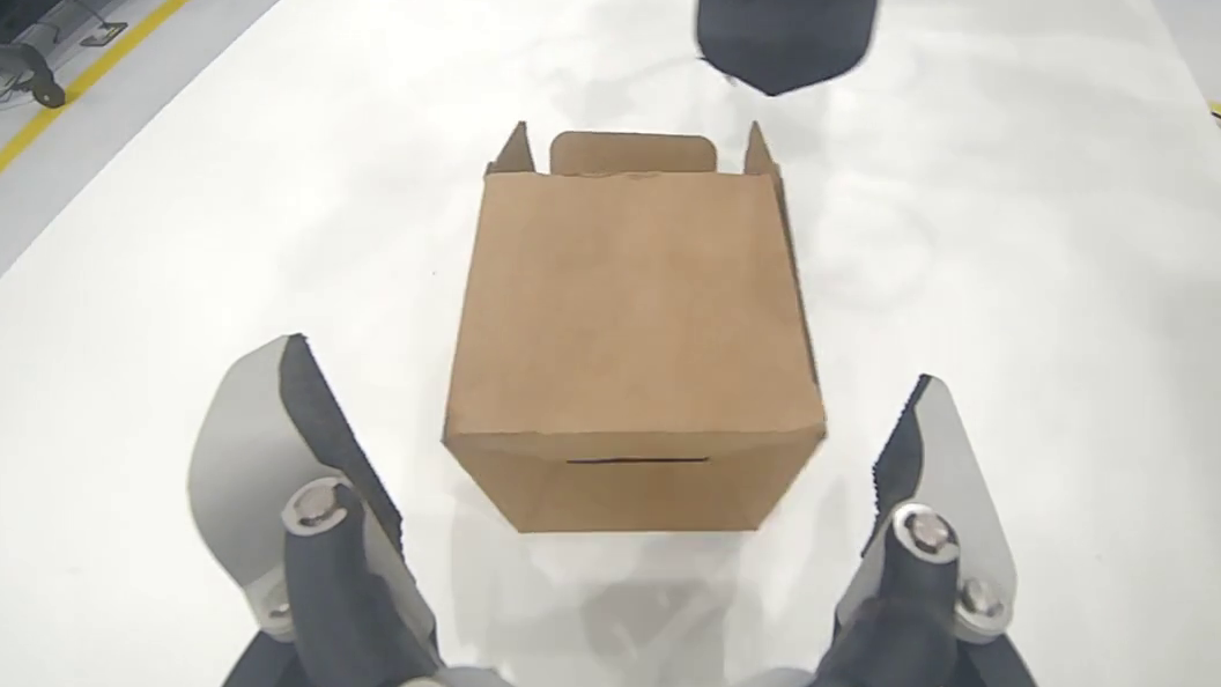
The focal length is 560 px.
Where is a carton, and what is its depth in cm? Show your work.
Location: (631, 310)
Edges: (458, 328), (808, 330)
Apparent size = √((808 - 458)² + (330 - 328)²) = 350 px
Actual size ≈ 8.0 cm
Distance = focal length × actual size / apparent size = 560 × 8.0 / 350 = 12.8 cm
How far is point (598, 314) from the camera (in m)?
0.13
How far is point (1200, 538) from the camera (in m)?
0.18
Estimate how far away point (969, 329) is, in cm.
22.6
